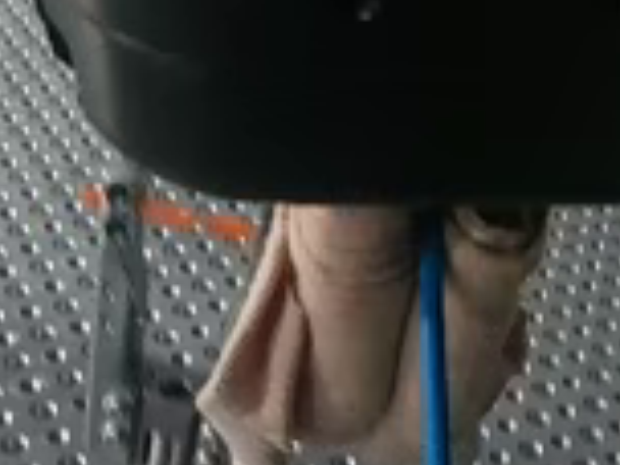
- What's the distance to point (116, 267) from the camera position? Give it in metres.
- 0.217 metres, roughly.
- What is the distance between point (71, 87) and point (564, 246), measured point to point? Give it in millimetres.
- It's about 258 millimetres.
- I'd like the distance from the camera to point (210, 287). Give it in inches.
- The depth is 19.5 inches.
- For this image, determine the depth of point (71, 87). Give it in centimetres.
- It's about 63.2 centimetres away.
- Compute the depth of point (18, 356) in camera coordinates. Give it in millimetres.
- 434 millimetres, roughly.
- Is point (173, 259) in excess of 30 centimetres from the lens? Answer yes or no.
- Yes
